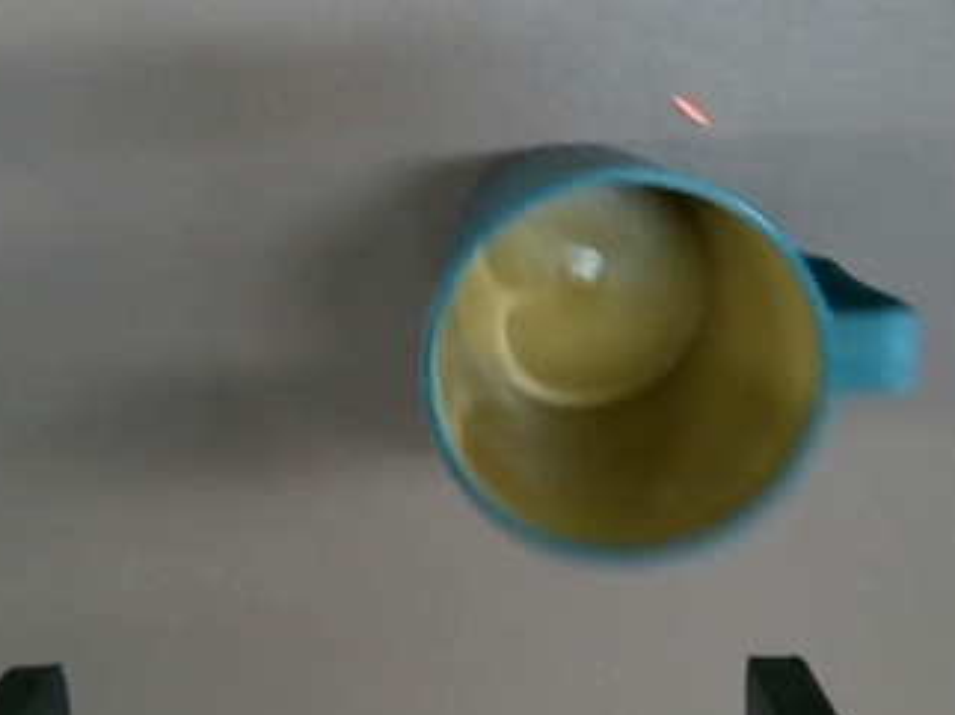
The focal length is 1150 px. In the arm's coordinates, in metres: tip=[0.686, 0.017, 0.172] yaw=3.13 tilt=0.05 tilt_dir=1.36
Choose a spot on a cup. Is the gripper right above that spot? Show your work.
Cup: pixel (627, 357)
Going straight down, the gripper lands at: (445, 387)
Error right in the picture ~ 0.051 m
Error up in the picture ~ 0.005 m
Picture right, in the arm's axes = (cos(yaw), sin(yaw)) = (cos(3.13), sin(3.13)) = (-1.000, 0.012)
Picture up, in the arm's axes = (-sin(yaw), cos(yaw)) = (-0.012, -1.000)
Move = error right * picture right + error up * picture up = 0.051 * (-1.000, 0.012) + 0.005 * (-0.012, -1.000) = (-0.051, -0.004) m
New position = tip + move = (0.686, 0.017) + (-0.051, -0.004) = (0.635, 0.013) m
Distance to move = sqrt((-0.051)**2 + (-0.004)**2) = 0.051 m
Lined up (within 0.02 m)? 0.051 >= 0.02, so no
